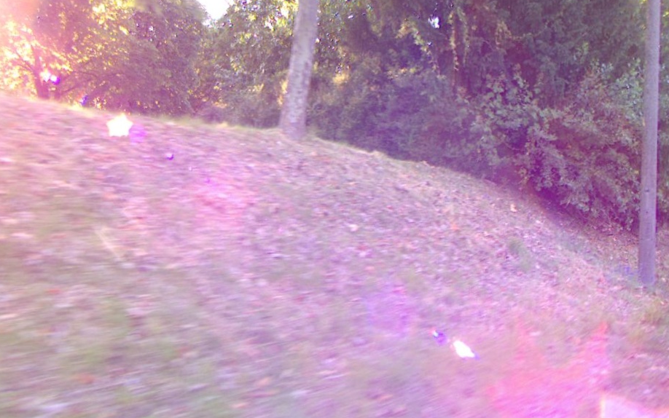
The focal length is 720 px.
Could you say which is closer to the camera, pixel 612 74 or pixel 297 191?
pixel 297 191

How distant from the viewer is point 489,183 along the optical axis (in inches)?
563

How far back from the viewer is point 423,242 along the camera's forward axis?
9.34 m

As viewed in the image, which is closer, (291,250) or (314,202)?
(291,250)

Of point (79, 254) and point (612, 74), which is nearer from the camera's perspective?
point (79, 254)

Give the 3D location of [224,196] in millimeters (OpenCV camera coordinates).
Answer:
(-1276, -133, 8297)

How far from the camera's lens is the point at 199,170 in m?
8.80

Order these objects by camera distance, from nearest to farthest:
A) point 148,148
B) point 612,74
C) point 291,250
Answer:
point 291,250
point 148,148
point 612,74

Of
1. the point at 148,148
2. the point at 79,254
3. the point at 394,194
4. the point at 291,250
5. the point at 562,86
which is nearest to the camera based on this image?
the point at 79,254

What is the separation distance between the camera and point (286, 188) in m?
9.12

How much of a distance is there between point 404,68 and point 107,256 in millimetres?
11232

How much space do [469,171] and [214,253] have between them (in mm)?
9148

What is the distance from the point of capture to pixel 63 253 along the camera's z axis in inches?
224

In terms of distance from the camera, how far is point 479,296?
326 inches

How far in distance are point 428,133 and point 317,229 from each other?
750cm

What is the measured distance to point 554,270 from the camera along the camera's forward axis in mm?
10396

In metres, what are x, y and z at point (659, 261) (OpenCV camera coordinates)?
(5.70, 0.90, 13.67)

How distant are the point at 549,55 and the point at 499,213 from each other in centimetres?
360

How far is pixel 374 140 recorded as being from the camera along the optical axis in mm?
15366

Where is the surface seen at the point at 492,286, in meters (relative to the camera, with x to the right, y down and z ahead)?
(1.86, 0.89, 8.98)

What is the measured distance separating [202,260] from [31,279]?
174 cm

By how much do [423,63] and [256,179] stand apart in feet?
25.5

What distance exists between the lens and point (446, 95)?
50.6 ft
